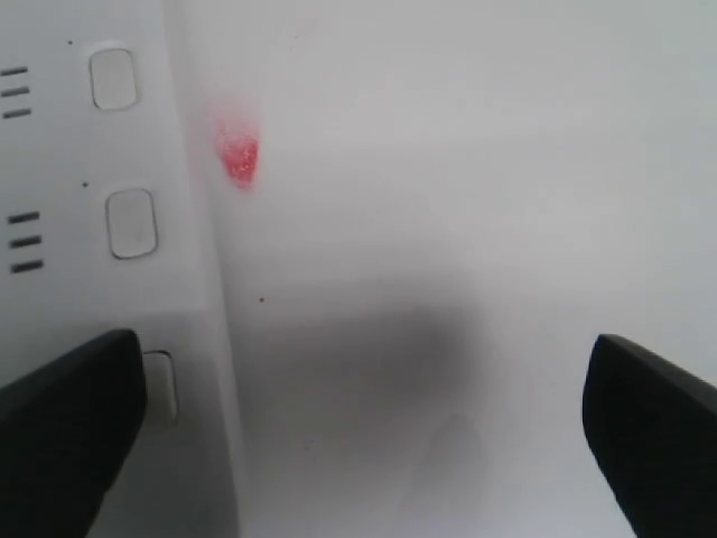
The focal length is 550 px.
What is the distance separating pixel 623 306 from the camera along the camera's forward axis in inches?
7.10

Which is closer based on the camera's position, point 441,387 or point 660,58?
point 441,387

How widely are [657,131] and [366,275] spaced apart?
0.382 feet

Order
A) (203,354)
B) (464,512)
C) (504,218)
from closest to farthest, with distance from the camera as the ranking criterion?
1. (203,354)
2. (464,512)
3. (504,218)

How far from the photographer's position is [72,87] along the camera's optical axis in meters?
0.154

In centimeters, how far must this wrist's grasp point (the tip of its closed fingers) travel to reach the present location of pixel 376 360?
5.0

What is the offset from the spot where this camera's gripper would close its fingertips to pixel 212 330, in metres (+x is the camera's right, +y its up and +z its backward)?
(-0.039, 0.012, -0.024)

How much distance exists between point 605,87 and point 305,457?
0.163 metres

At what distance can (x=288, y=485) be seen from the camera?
0.159 meters

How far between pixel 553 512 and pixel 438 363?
0.053 meters

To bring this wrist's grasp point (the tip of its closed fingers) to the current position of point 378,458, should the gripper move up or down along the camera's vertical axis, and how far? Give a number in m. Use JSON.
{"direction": "down", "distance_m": 0.029}

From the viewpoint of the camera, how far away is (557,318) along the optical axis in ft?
0.583

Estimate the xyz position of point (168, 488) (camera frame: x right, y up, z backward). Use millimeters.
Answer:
(-45, -57, -132)

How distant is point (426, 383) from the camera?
169mm

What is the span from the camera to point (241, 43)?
0.193 metres

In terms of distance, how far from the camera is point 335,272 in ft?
0.577

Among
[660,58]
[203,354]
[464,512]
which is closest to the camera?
[203,354]

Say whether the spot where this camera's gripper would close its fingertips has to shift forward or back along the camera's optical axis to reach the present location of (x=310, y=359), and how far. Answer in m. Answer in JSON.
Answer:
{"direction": "forward", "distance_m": 0.048}

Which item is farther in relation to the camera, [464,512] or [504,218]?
[504,218]

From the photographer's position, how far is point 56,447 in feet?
0.297

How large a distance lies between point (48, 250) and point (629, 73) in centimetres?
19.8

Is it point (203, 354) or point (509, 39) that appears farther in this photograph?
point (509, 39)

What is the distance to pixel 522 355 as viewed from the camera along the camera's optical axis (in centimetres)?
17.4

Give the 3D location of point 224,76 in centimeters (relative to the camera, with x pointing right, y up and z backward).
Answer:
(-4.5, 5.8, -18.9)

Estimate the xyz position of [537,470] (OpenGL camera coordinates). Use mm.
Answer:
(53, -66, -166)

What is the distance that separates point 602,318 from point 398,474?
8.1cm

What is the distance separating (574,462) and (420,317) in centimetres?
6.2
